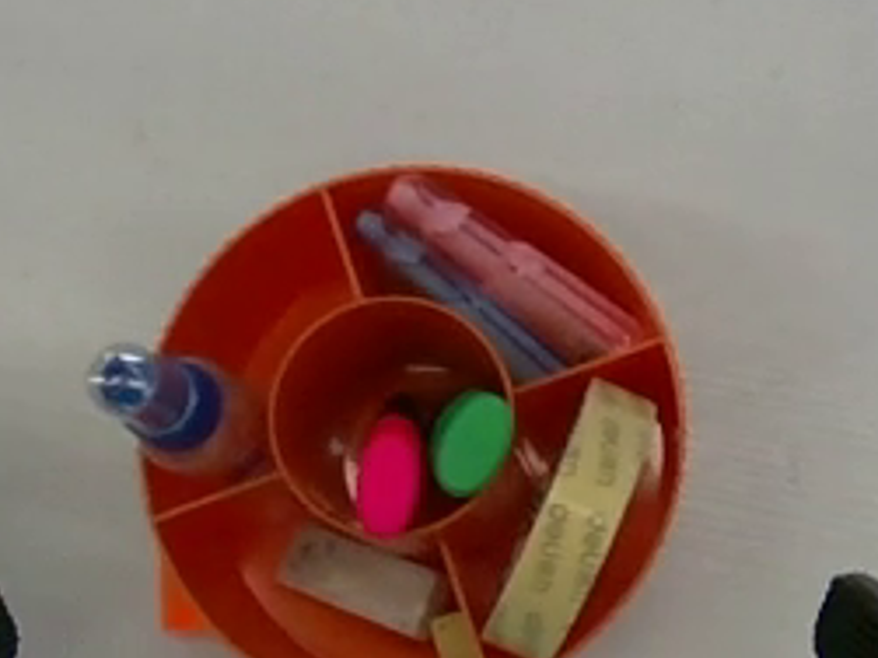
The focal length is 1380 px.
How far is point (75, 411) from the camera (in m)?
0.48
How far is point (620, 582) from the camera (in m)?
0.36
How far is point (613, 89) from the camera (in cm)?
47.6
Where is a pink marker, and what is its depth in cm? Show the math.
Location: (519, 278)
Edge pixels: (392, 183), (613, 349)
Span in the image = sqrt((613 - 392)^2 + (349 - 183)^2) = 276 px
Real span: about 7.6 cm
Distance from the camera = focal length * real span / span in the image = 1380 * 7.6 / 276 = 38.0 cm
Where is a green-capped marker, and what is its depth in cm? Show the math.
Location: (473, 435)
Edge pixels: (472, 393), (472, 495)
Span in the image = 495 - 393 = 102 px
Real span: about 2.5 cm
Distance from the camera = focal length * real span / span in the image = 1380 * 2.5 / 102 = 33.8 cm
